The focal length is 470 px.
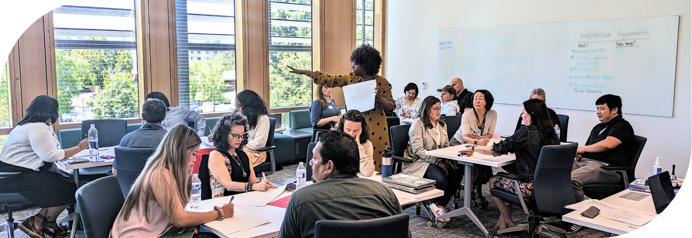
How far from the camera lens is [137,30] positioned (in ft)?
21.6

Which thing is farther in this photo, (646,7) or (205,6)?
(205,6)

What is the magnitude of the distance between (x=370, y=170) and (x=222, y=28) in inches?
181

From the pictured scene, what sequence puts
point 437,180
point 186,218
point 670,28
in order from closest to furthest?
point 186,218, point 437,180, point 670,28

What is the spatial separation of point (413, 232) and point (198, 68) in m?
4.43

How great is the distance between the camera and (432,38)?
8.46 meters

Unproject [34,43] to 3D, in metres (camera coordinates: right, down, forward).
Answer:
(-3.83, -0.93, 5.75)

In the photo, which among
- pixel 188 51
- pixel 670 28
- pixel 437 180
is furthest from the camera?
pixel 188 51

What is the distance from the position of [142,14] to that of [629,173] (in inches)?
244

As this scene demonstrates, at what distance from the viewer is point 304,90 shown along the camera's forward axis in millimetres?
8586

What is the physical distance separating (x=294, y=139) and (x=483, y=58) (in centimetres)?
337

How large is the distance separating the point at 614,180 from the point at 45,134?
497cm

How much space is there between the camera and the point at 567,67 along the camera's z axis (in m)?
6.67

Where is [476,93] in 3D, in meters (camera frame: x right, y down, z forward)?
(1.53, -0.30, 5.48)

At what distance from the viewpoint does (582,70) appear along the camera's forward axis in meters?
6.52

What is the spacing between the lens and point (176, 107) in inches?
221

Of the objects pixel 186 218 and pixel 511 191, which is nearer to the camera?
pixel 186 218

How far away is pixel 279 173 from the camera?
6754 millimetres

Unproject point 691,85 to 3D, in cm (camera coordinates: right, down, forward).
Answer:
(417, -41, 566)

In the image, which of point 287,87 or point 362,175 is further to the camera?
point 287,87

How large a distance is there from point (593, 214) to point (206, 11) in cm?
609

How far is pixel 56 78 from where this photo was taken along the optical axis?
237 inches

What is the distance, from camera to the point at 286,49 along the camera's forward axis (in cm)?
814
